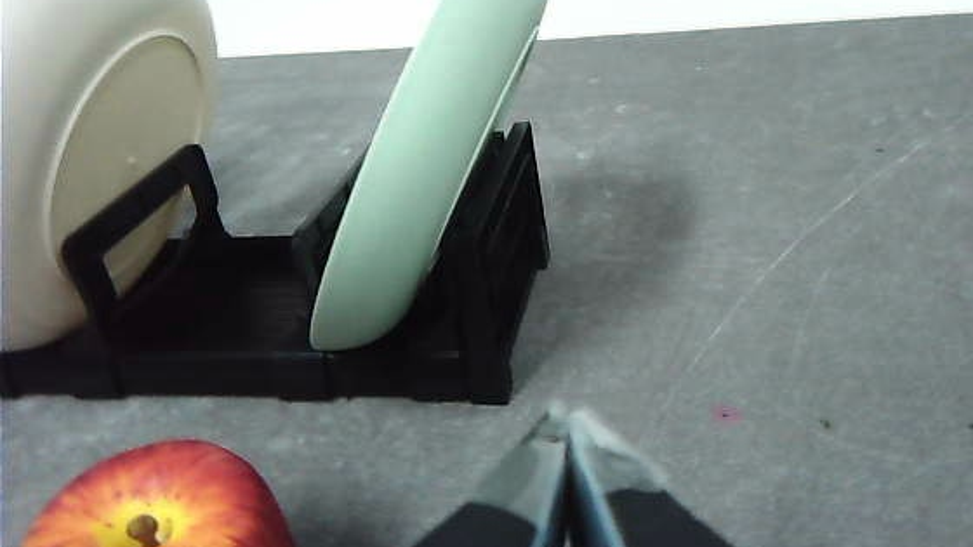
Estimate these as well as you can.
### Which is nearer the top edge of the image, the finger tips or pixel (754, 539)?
the finger tips

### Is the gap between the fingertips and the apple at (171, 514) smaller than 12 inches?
yes

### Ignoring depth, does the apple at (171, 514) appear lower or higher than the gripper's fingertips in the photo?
lower

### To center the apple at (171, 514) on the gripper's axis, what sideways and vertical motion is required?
left 4.2 inches and down 2.5 inches

